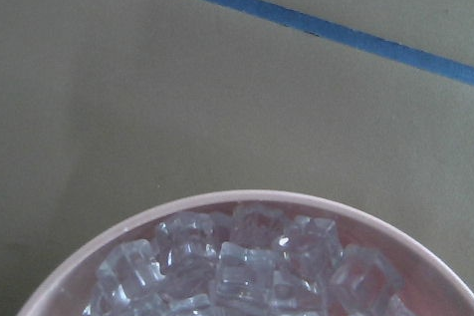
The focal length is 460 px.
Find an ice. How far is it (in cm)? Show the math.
Pixel: (364, 282)
Edges: (337, 269), (391, 295)
Apparent size = sqrt((391 - 337)^2 + (295 - 269)^2) = 60 px
Actual size: about 2.6 cm
Distance = focal length * actual size / apparent size = 460 * 2.6 / 60 = 19.9 cm
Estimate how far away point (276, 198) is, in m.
0.165
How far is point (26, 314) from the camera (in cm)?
16.4
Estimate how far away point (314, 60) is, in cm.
26.6
